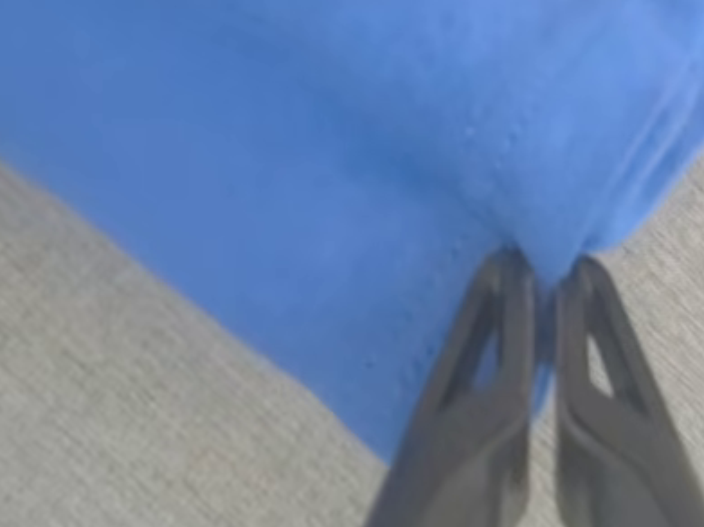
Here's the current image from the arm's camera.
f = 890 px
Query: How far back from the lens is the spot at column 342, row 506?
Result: approximately 7.5 inches
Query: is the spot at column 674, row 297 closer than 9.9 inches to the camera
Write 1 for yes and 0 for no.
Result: 1
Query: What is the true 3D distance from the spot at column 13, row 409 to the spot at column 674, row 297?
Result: approximately 5.5 inches
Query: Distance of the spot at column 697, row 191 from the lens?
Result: approximately 7.4 inches
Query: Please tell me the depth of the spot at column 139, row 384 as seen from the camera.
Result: approximately 7.7 inches
